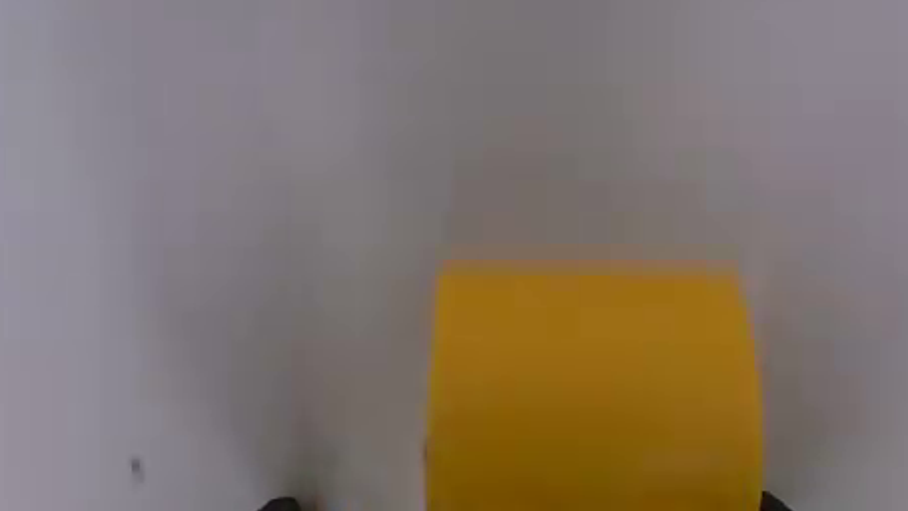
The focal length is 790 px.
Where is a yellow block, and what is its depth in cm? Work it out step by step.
Position in the image: (595, 386)
Edge pixels: (426, 492), (761, 492)
Span in pixels = 761 - 426 = 335 px
True span ≈ 3.1 cm
Distance = focal length * true span / span in pixels = 790 * 3.1 / 335 = 7.3 cm
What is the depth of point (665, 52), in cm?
7.8
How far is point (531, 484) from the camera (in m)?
0.071
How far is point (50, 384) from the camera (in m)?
0.089
